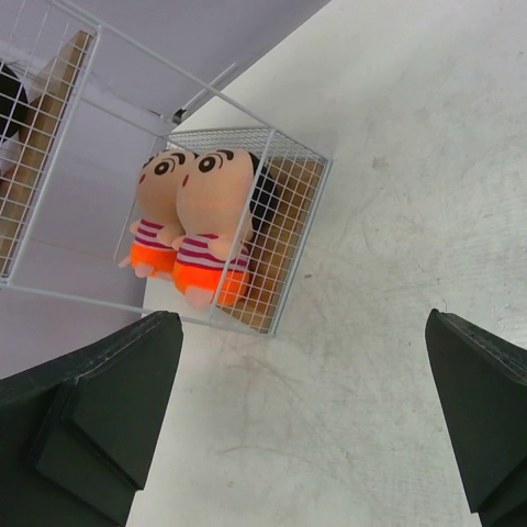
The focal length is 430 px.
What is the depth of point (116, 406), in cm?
10.1
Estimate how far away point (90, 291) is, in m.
0.68
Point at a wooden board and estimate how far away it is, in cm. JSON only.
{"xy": [56, 79], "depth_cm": 29.5}
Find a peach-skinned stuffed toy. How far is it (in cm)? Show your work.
Pixel: (150, 257)
Edge pixels: (145, 277), (173, 149)
Size in the image = √((173 − 145)² + (277 − 149)²) = 131 px
Actual size ≈ 16.8 cm
Depth = focal length × actual size ÷ size in the image = 430 × 16.8 ÷ 131 = 55.1 cm
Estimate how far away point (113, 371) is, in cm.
9.9
